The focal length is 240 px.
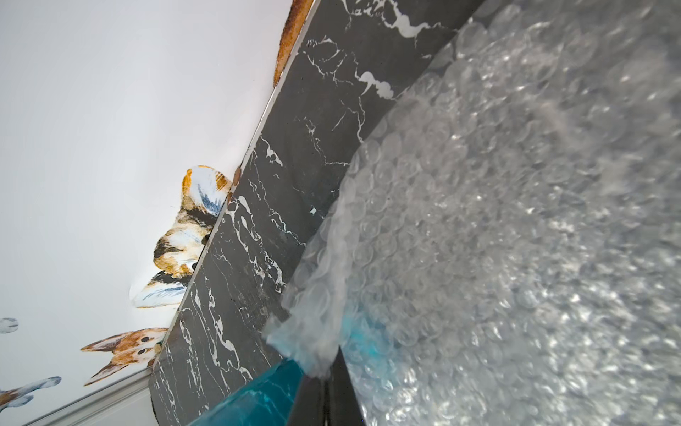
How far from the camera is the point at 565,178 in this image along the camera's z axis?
0.338ft

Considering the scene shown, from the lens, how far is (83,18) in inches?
6.01

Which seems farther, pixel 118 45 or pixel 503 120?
pixel 118 45

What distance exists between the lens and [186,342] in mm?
377

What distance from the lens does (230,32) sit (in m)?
0.20

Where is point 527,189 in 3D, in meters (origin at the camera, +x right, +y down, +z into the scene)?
(0.092, -0.011, 0.112)

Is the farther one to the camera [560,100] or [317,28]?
[317,28]

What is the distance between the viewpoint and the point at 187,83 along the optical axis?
0.21m

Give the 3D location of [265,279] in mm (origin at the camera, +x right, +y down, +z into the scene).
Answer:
(-68, 61, 247)

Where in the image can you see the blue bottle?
(250, 398)

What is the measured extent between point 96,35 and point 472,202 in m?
0.26

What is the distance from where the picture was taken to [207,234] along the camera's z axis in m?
0.35

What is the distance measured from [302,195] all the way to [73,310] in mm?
364

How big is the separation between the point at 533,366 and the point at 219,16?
295 millimetres

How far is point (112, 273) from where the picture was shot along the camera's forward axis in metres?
0.32

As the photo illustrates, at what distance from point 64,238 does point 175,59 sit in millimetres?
214

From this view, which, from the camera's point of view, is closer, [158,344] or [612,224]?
[612,224]

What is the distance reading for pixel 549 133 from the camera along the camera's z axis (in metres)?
0.10
